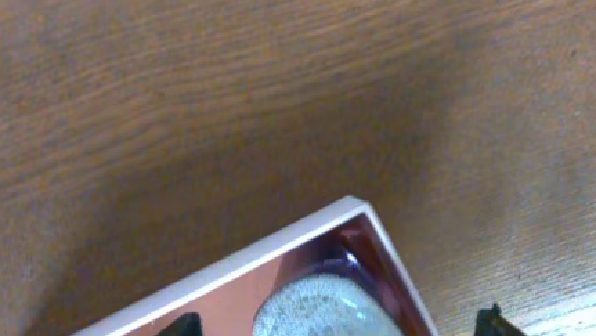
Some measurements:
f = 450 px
Measure the straight-line distance from the point at 281,103 to the point at 481,306.
[A] 7.1 cm
[B] 14.4 cm
-> B
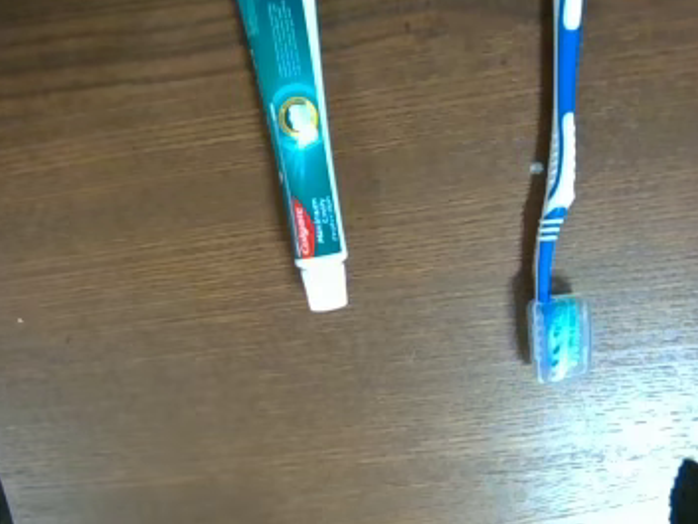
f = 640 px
Measure the straight-line distance from the point at 202,503 to the point at 58,426.
[A] 3.8 cm
[B] 7.7 cm
[C] 1.9 cm
[D] 15.4 cm
-> B
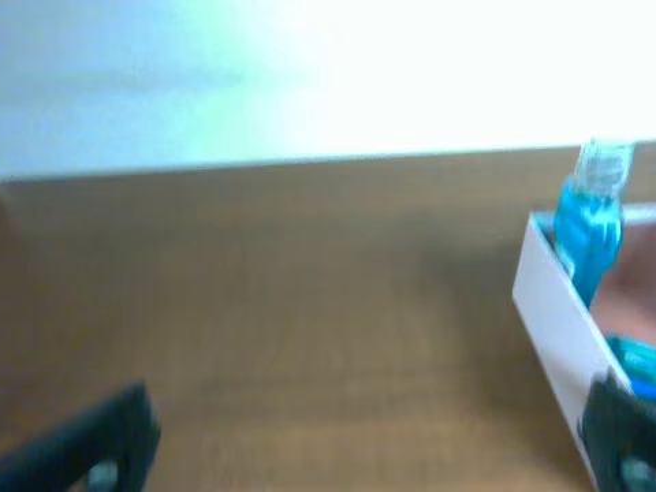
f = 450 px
Measure the straight-line distance from the point at 211,118 to the point at 349,248.
[A] 4.3 cm
[B] 30.1 cm
[C] 8.2 cm
[D] 15.7 cm
-> B
